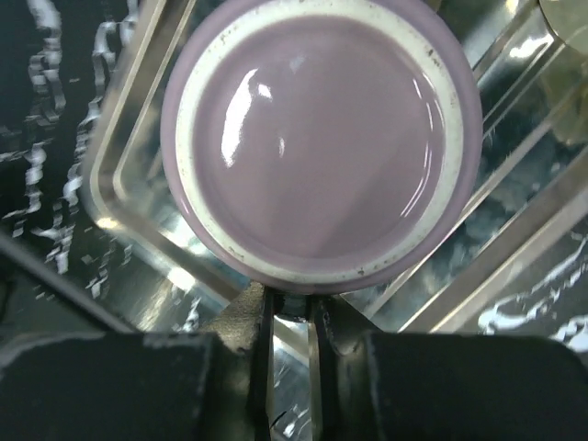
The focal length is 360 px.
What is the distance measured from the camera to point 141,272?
0.892 feet

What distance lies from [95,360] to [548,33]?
22.0 cm

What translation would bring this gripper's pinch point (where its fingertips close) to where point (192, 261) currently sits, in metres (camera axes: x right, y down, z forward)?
(-0.073, 0.007, 0.106)

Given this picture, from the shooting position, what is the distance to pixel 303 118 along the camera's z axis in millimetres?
88

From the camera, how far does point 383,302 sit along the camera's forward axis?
23.2 cm

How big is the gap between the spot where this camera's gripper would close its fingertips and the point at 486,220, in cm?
12.2

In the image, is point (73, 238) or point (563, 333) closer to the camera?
point (563, 333)

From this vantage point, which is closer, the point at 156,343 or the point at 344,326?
the point at 156,343

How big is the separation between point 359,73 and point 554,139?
0.153 m

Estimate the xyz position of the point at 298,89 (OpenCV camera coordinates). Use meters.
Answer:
(0.000, -0.033, 0.087)

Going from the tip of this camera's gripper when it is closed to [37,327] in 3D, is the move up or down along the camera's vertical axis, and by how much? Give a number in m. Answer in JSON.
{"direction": "down", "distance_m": 0.072}

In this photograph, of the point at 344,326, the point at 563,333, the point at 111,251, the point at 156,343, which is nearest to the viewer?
the point at 156,343

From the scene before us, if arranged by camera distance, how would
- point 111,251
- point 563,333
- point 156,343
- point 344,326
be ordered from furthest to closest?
point 111,251, point 563,333, point 344,326, point 156,343

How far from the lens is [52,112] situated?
0.812ft

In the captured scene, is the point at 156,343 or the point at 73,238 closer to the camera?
the point at 156,343

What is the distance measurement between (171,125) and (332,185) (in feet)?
0.143

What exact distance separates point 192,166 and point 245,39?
3.3 cm

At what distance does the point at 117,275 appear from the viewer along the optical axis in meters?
0.279

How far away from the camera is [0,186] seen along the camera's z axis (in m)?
0.279

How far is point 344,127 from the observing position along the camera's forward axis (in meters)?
0.087

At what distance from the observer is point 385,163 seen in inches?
3.48

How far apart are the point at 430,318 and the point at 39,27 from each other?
313 mm

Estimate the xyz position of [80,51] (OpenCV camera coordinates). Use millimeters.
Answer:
(-140, -111, 229)

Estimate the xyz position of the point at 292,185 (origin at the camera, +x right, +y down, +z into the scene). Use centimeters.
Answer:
(-0.1, -1.0, 9.3)

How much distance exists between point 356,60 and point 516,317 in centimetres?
20.2

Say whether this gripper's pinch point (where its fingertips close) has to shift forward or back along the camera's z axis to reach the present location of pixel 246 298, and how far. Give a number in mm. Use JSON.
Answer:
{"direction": "back", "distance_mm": 46}

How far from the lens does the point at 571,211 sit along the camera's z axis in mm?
186
